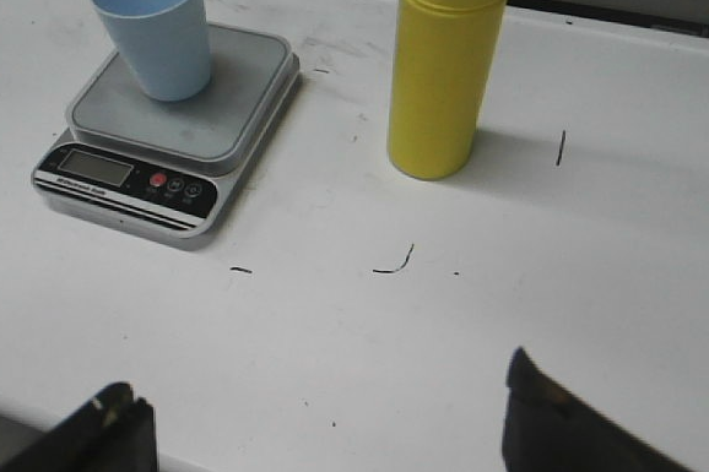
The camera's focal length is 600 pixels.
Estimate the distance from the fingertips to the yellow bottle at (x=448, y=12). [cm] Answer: 27.9 cm
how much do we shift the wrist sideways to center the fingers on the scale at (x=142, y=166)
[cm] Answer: left 13.2 cm
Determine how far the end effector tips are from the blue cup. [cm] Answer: 35.2 cm
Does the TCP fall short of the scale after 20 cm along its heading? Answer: yes
